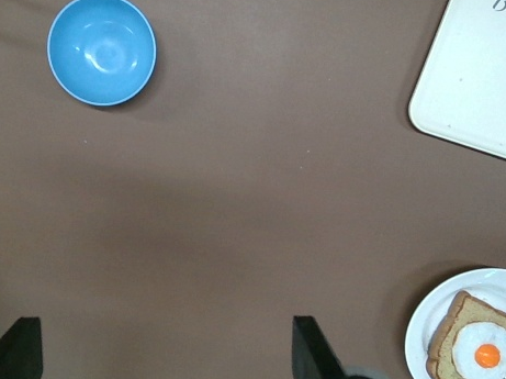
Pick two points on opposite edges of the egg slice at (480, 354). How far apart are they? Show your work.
Real span ≈ 8.7 cm
Edges: (461, 375), (505, 330)
Apparent span = √((505 - 461)² + (375 - 330)²) = 63 px
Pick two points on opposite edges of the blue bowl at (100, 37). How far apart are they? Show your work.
Real span ≈ 13.3 cm
Edges: (47, 49), (155, 49)
Apparent span = 155 - 47 = 108 px
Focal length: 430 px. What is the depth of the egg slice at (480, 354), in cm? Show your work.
Depth = focal length × real span / apparent span = 430 × 8.7 / 63 = 59.4 cm
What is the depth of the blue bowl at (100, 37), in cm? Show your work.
Depth = focal length × real span / apparent span = 430 × 13.3 / 108 = 53.0 cm
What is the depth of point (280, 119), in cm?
57.7
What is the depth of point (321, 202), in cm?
59.6
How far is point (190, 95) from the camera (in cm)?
57.4
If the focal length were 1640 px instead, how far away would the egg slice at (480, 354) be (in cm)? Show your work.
Depth = focal length × real span / apparent span = 1640 × 8.7 / 63 = 226.5 cm
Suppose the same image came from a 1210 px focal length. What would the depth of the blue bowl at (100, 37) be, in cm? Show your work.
Depth = focal length × real span / apparent span = 1210 × 13.3 / 108 = 149.0 cm
